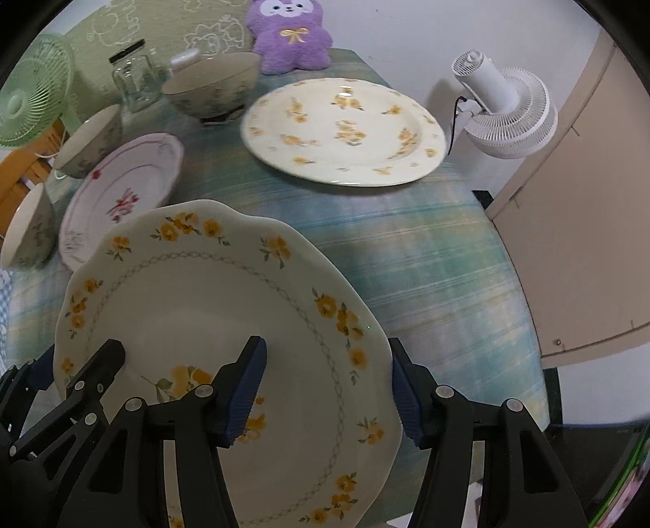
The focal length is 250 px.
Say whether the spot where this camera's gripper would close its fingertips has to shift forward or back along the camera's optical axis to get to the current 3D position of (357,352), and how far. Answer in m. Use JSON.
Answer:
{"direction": "back", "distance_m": 0.022}

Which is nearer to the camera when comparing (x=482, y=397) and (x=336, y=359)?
(x=336, y=359)

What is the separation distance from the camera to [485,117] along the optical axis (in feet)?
1.349

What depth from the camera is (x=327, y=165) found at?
180 mm

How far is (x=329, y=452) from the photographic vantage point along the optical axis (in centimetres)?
10.6

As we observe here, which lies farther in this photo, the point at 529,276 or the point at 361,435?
the point at 529,276

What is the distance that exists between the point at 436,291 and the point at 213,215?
0.532ft

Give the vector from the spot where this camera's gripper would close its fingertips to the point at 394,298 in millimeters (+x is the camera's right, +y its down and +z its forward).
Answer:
(51, -22, 48)

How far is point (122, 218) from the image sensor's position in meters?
0.190

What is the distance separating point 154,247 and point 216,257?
40 millimetres

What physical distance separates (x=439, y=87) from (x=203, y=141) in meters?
0.660

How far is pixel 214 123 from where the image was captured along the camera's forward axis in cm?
24.7

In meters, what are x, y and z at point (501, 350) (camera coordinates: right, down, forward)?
(0.148, 0.060, 0.163)

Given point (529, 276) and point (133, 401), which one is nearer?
point (133, 401)

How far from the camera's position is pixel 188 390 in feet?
0.392

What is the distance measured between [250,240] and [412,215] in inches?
5.86

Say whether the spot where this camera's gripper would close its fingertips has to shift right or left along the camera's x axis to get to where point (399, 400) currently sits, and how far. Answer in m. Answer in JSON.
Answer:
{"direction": "right", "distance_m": 0.029}

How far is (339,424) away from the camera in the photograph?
10.8 centimetres

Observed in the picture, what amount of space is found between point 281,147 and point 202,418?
199 mm

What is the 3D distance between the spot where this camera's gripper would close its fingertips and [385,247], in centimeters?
9.9

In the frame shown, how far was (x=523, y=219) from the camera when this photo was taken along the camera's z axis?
0.880 m

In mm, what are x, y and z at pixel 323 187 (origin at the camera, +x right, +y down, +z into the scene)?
(0, -80, 212)

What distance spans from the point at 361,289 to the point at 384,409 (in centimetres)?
9.6

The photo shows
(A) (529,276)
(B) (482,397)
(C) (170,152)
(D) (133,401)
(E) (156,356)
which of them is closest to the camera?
(D) (133,401)

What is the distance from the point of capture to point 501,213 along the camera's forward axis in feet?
3.354

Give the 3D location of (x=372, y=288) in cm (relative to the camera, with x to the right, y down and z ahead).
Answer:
(3.5, 0.8, 17.9)

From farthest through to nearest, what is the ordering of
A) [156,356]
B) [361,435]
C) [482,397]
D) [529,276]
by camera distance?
[529,276]
[482,397]
[156,356]
[361,435]
